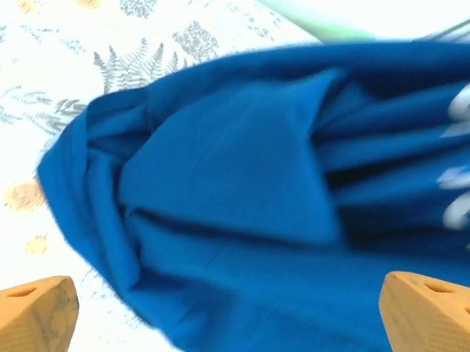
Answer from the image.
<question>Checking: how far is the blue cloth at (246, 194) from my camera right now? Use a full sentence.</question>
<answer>The distance from the camera to the blue cloth is 18.8cm.</answer>
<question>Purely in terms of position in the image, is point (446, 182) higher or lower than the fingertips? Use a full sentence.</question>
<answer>In the image, point (446, 182) appears higher than the fingertips.</answer>
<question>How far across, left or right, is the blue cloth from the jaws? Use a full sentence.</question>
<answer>Measured left/right from the fingertips, the blue cloth sits 1.1cm to the right.</answer>
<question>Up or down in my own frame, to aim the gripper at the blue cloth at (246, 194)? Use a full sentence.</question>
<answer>For pointing at the blue cloth at (246, 194), the required vertical shift in gripper coordinates is down.</answer>
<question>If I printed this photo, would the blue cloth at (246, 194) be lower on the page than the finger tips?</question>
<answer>No.</answer>
